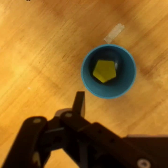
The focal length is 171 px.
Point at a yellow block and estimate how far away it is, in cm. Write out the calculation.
Position in the image: (105, 71)
Endpoints: (93, 70), (115, 72)
Apparent size = sqrt((115 - 93)^2 + (72 - 70)^2) = 22 px
Physical size ≈ 4.0 cm
Distance = focal length * physical size / apparent size = 171 * 4.0 / 22 = 31.1 cm
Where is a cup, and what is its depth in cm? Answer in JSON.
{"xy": [125, 78], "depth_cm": 27.2}
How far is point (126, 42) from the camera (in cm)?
30.6
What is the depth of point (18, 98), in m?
0.33
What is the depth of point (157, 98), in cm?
33.3
